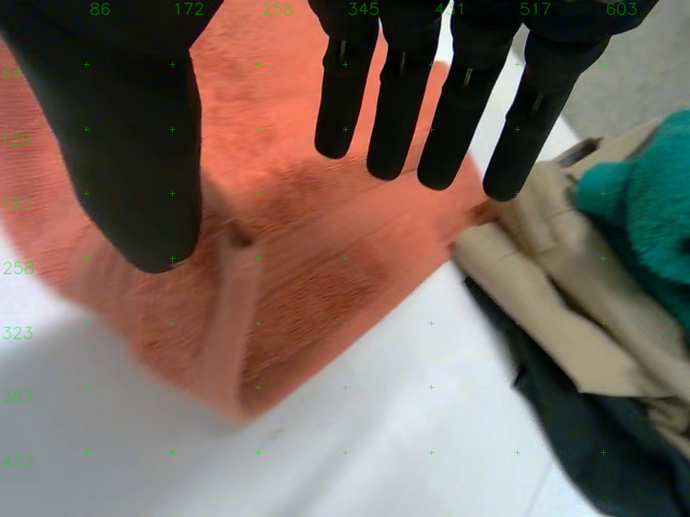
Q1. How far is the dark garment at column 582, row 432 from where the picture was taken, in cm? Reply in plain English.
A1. The z-distance from the camera to the dark garment at column 582, row 432 is 27.0 cm.

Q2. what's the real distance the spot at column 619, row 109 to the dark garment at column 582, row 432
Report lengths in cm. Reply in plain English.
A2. A straight line from the spot at column 619, row 109 to the dark garment at column 582, row 432 would be 46.7 cm long.

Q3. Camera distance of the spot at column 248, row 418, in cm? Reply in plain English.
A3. The image puts the spot at column 248, row 418 at a depth of 18.6 cm.

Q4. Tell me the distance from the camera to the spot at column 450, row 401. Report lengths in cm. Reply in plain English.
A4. The distance between the lens and the spot at column 450, row 401 is 25.3 cm.

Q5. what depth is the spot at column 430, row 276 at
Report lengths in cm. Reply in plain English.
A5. Seen from the camera, the spot at column 430, row 276 lies at a depth of 29.1 cm.

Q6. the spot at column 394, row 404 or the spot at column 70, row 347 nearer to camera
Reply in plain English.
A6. Of the spot at column 394, row 404 and the spot at column 70, row 347, nearest the camera position is the spot at column 70, row 347.

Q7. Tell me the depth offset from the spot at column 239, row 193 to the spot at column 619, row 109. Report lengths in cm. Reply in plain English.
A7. The spot at column 619, row 109 is more remote from the camera than the spot at column 239, row 193 by 32.1 cm.

